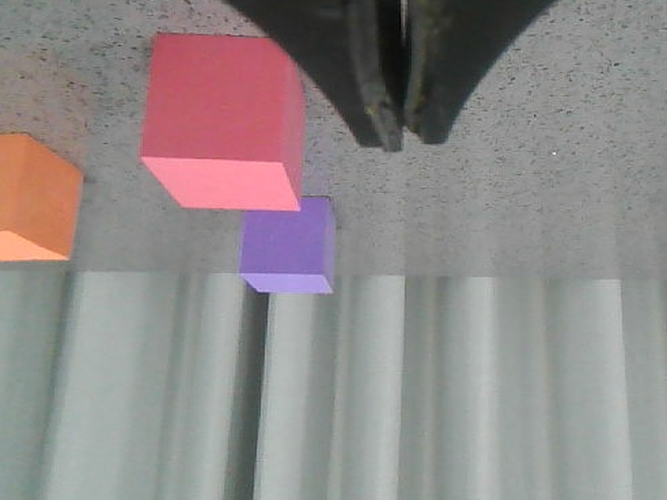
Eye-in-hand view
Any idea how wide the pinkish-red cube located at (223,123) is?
7.4 cm

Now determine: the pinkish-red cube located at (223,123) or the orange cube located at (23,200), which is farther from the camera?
the orange cube

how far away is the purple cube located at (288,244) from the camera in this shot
48.0 cm

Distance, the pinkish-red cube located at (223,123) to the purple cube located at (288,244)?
20.0 cm

